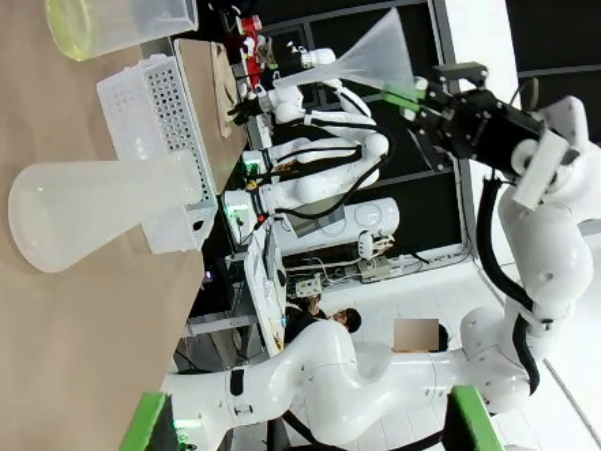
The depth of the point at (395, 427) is 336.4 cm.
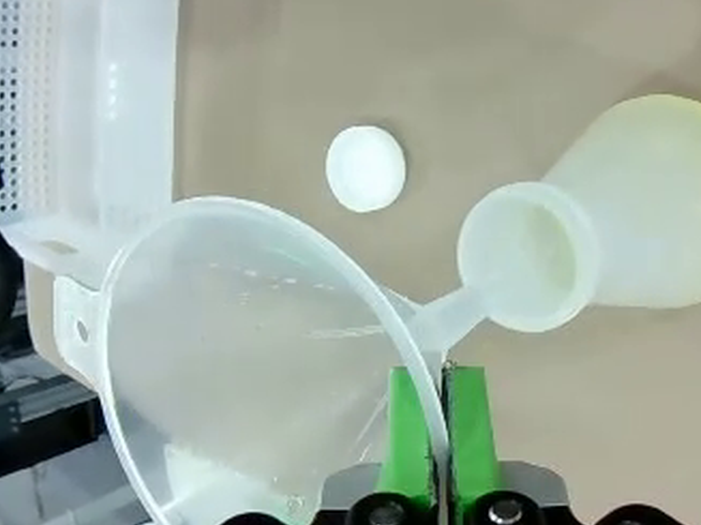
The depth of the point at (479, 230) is 24.8 cm.
